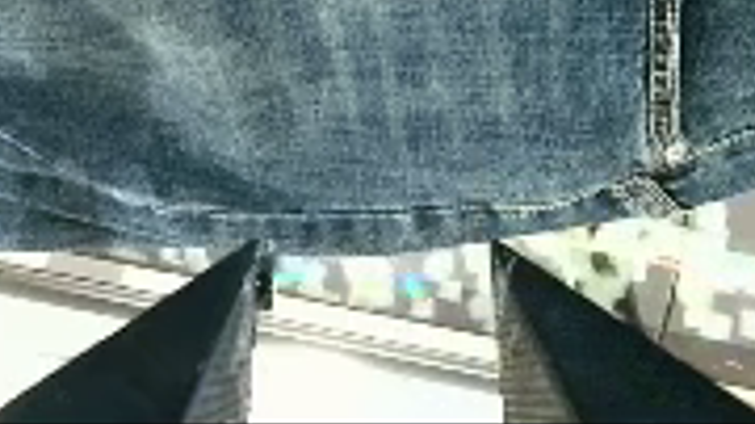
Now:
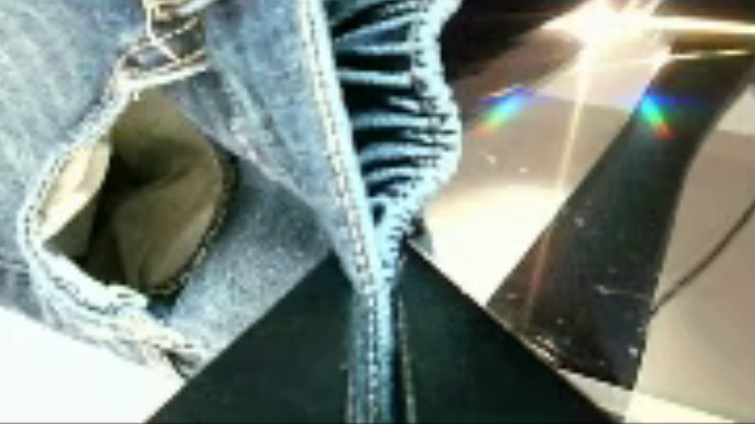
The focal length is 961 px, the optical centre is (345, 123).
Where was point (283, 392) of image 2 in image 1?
on the gripper
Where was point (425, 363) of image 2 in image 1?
on the gripper
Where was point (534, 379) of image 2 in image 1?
on the gripper
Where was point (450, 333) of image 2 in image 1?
on the gripper
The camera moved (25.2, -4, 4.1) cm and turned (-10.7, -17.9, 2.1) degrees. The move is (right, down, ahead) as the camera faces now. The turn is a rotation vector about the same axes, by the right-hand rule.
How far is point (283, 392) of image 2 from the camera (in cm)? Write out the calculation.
In image 1: it moves with the camera, so can't triangulate
Depth by eye ~ 11.0 cm
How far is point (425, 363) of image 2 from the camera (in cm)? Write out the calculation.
In image 1: it moves with the camera, so can't triangulate
Depth by eye ~ 12.0 cm
